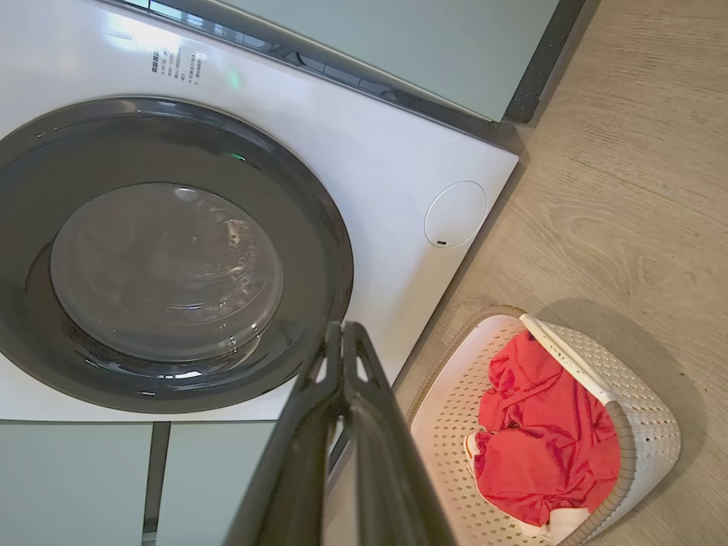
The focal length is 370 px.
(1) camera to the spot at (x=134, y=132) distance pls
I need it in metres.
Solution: 0.347m
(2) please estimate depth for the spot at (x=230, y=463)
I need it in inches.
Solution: 31.1in
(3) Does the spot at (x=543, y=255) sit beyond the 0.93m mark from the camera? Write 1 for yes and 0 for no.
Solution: 0
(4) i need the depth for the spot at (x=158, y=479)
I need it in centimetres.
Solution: 73.7cm
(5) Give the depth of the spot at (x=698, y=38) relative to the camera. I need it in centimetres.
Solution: 43.1cm
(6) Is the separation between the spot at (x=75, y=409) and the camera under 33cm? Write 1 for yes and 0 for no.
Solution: 0
